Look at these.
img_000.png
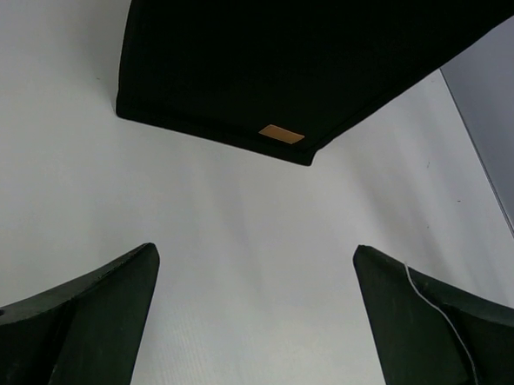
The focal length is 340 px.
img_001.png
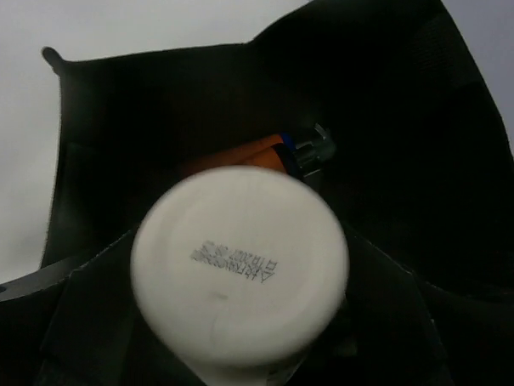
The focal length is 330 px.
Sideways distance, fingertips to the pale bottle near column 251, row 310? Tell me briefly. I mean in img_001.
Something like 0.3 centimetres to the right.
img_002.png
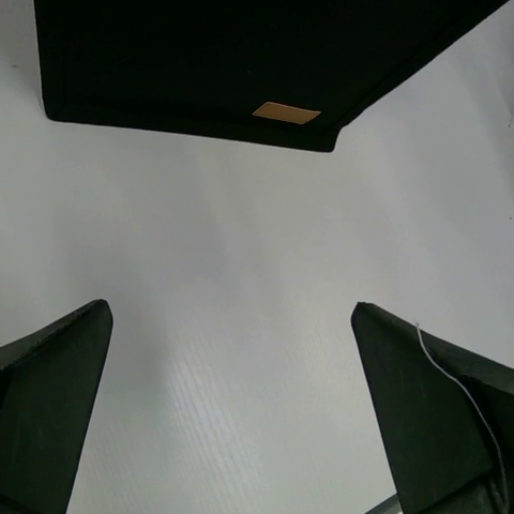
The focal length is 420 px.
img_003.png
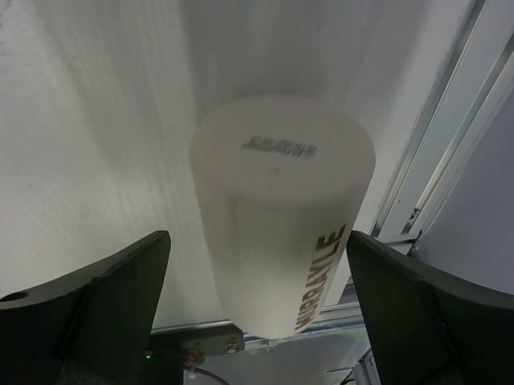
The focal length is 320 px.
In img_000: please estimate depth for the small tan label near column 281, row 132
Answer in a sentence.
The small tan label near column 281, row 132 sits about 41.0 centimetres away.
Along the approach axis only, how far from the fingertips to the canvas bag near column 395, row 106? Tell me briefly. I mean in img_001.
Approx. 8.5 centimetres.
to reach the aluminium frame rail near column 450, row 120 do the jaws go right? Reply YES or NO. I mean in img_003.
YES
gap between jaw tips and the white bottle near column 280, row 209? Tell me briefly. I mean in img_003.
5.7 centimetres away.
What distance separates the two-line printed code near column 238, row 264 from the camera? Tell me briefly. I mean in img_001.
10.3 centimetres or so.
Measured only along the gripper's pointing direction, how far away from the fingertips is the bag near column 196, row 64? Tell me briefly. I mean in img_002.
About 19.6 centimetres, forward only.
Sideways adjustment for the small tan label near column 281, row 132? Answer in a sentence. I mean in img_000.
That's 2.2 centimetres to the right.
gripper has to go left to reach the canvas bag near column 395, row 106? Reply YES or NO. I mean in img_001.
NO
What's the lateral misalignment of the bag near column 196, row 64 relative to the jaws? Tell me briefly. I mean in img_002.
Around 2.9 centimetres to the left.
